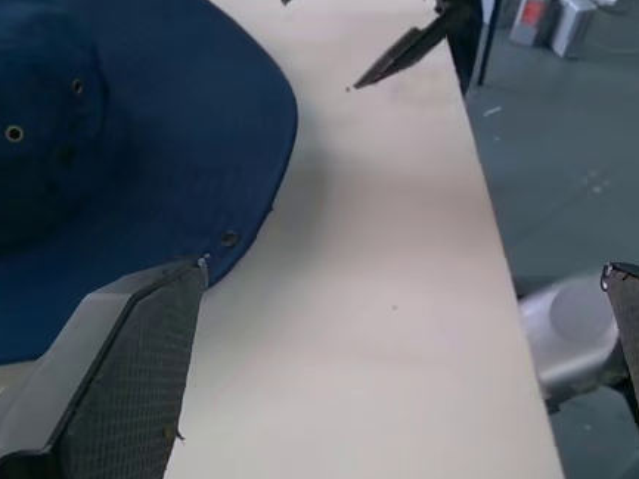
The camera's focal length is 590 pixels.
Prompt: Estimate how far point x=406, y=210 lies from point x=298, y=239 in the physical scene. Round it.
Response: Approx. 7 centimetres

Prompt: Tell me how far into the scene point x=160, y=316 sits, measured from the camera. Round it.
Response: Approx. 8 centimetres

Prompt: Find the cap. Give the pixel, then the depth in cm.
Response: x=28, y=131, 29 centimetres

